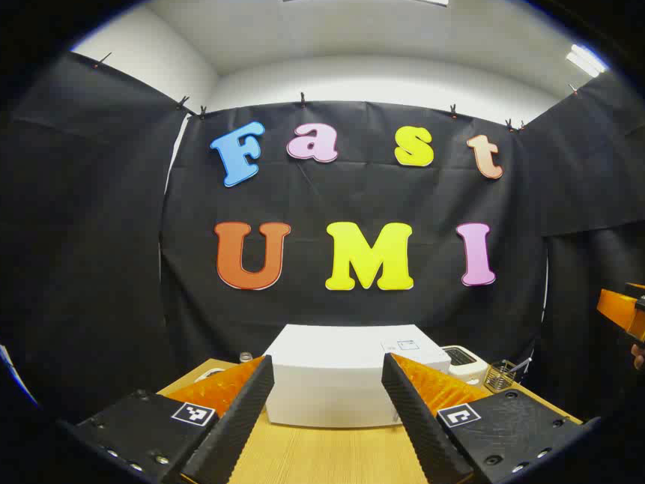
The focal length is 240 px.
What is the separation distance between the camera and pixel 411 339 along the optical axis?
532 mm

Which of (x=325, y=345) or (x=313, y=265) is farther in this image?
(x=313, y=265)

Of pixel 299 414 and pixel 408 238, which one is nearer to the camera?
pixel 299 414

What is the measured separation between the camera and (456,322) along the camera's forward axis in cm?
79.5

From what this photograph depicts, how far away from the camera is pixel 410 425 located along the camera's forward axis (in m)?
0.070

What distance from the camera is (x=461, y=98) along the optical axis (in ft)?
3.336

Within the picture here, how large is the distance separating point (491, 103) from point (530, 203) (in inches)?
32.41

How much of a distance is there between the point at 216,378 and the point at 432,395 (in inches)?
4.41

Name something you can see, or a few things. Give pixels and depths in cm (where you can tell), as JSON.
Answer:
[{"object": "white toaster", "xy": [464, 363], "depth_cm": 48.3}, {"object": "white microwave oven", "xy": [344, 380], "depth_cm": 38.8}, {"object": "small wire basket", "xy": [502, 376]}]

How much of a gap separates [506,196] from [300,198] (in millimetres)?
918

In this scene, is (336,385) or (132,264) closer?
(336,385)

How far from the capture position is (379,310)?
2.824 ft

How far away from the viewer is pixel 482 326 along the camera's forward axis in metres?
0.775

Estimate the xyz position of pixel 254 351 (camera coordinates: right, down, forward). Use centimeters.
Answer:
(-27.5, 48.8, 82.9)

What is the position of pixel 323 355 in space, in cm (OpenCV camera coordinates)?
(0.1, 27.3, 45.7)

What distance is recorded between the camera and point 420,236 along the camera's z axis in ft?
2.934

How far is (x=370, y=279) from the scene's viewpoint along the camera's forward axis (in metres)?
0.878

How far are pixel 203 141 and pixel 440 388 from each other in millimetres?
1289
